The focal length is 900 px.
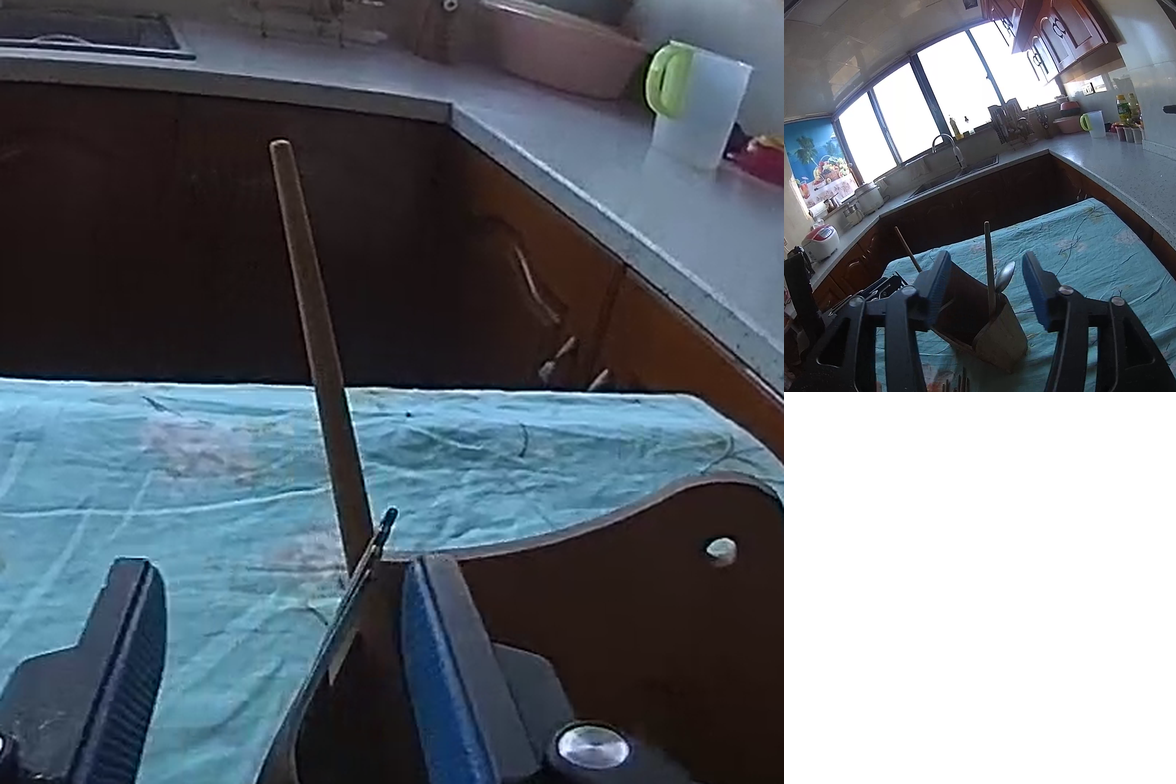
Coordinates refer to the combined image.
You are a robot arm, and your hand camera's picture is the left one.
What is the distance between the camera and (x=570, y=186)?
915 millimetres

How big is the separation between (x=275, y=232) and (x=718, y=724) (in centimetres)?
108.3

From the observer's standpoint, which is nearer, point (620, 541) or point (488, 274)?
point (620, 541)

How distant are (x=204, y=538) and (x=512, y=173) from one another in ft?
2.44

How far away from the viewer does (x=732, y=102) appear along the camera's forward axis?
1.17 m

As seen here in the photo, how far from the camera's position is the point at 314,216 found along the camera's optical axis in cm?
120.8

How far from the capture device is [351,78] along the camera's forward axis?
3.913 ft

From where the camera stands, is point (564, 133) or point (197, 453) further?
point (564, 133)

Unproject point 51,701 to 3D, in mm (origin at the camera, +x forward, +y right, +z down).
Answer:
(86, -35, 33)

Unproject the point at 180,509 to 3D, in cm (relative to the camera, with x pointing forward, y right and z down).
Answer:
(41.1, -9.8, 5.5)

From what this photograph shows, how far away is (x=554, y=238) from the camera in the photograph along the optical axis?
94.9cm

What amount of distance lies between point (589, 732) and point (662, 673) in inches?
4.47

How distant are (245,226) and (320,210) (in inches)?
4.07

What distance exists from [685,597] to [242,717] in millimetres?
195

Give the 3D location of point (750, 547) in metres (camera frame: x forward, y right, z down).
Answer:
(0.175, 0.075, 0.032)

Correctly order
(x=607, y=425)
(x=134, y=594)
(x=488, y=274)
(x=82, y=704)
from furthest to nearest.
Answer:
(x=488, y=274) > (x=607, y=425) > (x=134, y=594) > (x=82, y=704)

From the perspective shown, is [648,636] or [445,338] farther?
[445,338]

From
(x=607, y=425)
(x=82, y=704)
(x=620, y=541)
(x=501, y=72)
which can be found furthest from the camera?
(x=501, y=72)

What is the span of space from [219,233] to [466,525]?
82.9cm

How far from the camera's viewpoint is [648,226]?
33.14 inches

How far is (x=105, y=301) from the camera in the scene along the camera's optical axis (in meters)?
1.18

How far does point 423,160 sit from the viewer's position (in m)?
1.21

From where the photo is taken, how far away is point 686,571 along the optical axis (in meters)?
0.18
